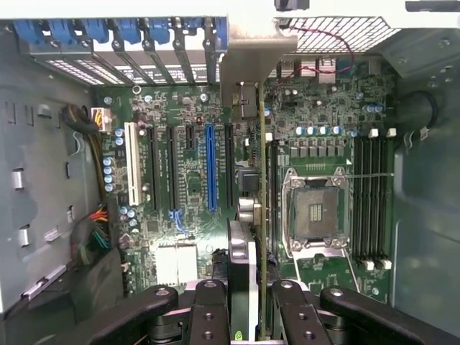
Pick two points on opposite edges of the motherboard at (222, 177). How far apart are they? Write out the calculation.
True size: about 31.3 cm
Edge pixels: (106, 175), (390, 181)
Apparent size = sqrt((390 - 106)^2 + (181 - 175)^2) = 284 px
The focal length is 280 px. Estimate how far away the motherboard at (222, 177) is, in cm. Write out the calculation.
Depth = focal length * true size / apparent size = 280 * 31.3 / 284 = 30.9 cm
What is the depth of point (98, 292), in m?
0.237
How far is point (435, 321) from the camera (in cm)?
26.6
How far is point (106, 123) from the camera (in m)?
0.283
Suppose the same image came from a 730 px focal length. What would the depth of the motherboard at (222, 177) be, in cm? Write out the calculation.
Depth = focal length * true size / apparent size = 730 * 31.3 / 284 = 80.5 cm
